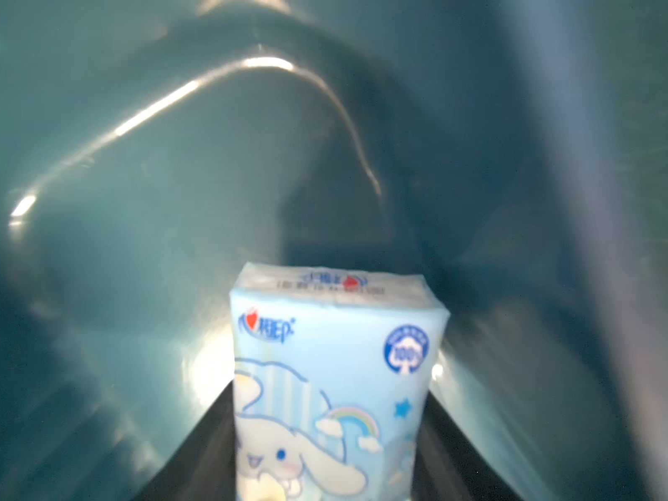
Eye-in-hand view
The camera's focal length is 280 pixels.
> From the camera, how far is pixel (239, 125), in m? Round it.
0.08 meters
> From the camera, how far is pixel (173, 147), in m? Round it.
0.08 meters
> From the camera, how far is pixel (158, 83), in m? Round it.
0.08 meters
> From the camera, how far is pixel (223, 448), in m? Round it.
0.07 meters
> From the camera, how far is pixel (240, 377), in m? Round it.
0.07 meters
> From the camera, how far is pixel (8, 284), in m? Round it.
0.09 meters
